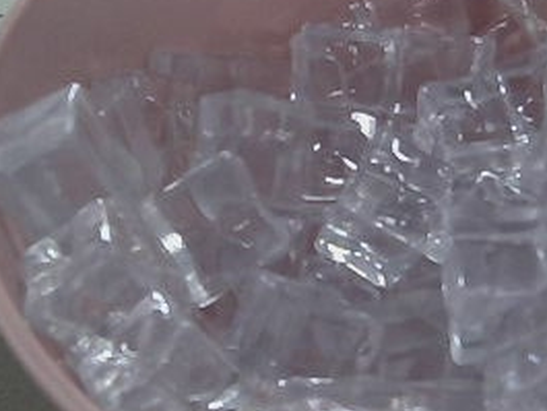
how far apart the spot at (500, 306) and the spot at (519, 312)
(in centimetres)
0.4 cm

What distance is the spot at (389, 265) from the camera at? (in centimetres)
19.6 cm

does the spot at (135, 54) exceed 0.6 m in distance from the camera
no

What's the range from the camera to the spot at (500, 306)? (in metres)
0.173 m

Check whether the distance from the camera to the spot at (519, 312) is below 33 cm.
yes

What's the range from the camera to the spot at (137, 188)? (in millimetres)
183 mm

